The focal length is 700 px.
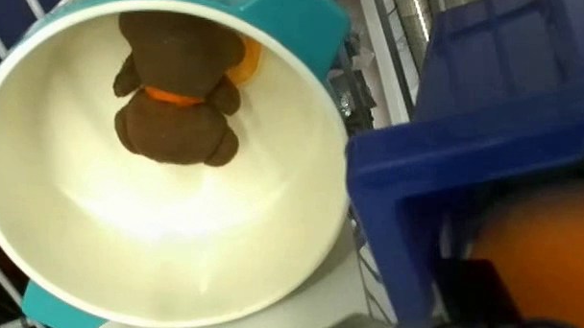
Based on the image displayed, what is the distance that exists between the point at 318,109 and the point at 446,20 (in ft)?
0.206

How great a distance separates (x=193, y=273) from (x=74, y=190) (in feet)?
0.177

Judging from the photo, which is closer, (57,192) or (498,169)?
(498,169)

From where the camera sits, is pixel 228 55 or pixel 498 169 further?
pixel 228 55

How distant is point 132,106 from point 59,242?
5.7 centimetres

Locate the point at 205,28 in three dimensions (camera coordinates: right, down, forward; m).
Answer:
(-0.029, -0.045, 0.247)

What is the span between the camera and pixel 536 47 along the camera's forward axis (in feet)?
0.713

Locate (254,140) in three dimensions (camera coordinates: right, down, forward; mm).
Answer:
(-14, -9, 275)

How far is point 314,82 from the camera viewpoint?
0.732ft

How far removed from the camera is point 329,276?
10.60 inches

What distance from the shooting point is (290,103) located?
26.6 cm

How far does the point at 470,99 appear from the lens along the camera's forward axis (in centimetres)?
20.8

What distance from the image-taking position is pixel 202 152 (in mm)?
261

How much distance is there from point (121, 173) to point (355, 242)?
0.094 metres

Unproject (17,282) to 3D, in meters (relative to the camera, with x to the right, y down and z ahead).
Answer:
(-0.129, 0.057, 0.340)

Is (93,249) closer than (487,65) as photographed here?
No

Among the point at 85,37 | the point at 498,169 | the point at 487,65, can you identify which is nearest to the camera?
the point at 498,169

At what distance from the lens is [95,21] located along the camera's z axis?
0.838ft

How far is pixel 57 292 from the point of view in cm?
25.6

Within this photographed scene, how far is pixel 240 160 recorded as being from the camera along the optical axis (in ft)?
0.907

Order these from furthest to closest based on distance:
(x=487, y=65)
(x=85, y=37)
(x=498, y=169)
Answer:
(x=85, y=37) > (x=487, y=65) > (x=498, y=169)

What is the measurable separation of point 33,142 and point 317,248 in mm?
107

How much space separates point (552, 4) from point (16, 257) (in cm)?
20.1
